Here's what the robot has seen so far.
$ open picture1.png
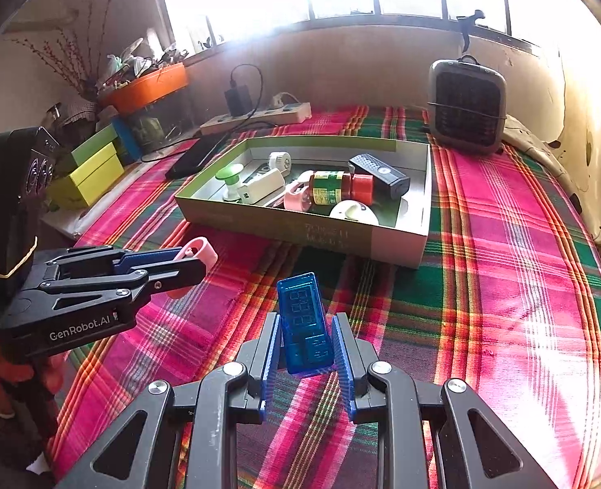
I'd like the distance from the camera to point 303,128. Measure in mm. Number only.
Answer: 413
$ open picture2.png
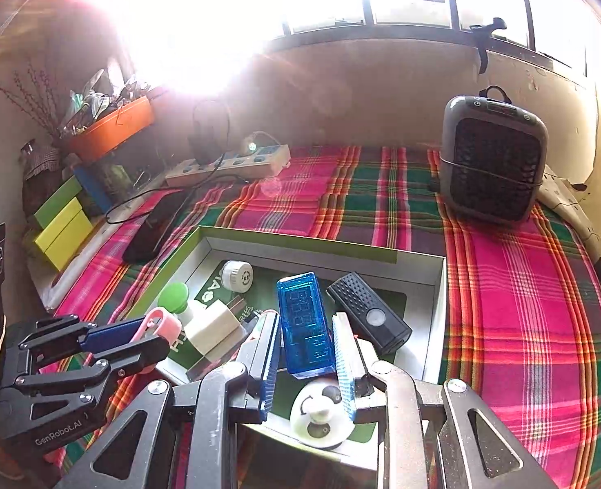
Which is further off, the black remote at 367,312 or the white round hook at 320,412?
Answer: black remote
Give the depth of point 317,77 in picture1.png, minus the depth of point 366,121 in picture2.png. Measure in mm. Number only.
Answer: 89
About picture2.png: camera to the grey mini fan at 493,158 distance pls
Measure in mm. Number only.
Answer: 178
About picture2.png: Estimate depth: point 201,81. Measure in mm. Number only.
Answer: 417
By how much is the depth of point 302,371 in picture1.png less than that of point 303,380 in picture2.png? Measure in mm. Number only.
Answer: 46
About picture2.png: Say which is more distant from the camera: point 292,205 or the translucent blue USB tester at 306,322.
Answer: point 292,205
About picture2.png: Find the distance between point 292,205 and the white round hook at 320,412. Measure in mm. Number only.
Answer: 245
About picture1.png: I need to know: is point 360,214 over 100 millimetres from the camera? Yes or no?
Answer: yes
